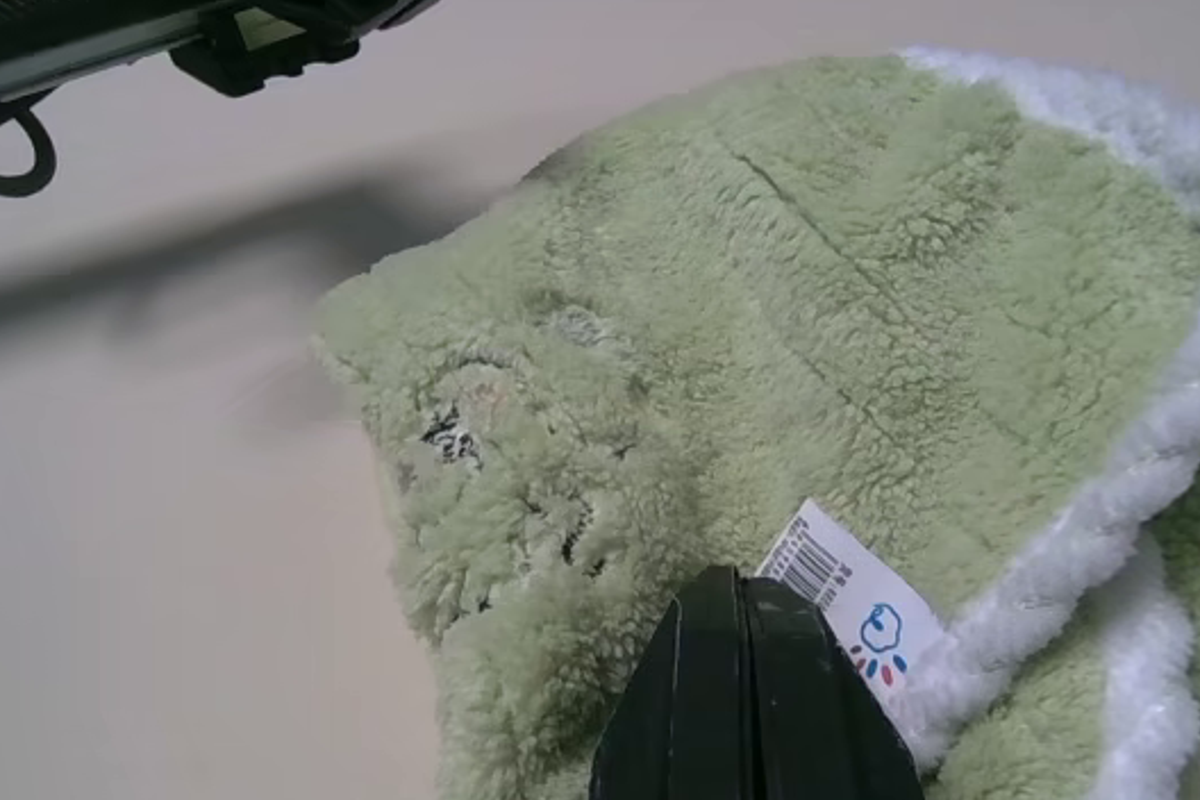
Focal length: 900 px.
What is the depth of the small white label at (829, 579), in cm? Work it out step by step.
Actual size ≈ 2.5 cm
Edges: (783, 533), (910, 660)
Size in pixels = √((910 - 783)² + (660 - 533)²) = 180 px
Depth = focal length × actual size / size in pixels = 900 × 2.5 / 180 = 12.5 cm
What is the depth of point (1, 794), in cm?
14.8
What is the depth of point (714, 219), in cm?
15.1
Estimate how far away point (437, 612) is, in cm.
12.4
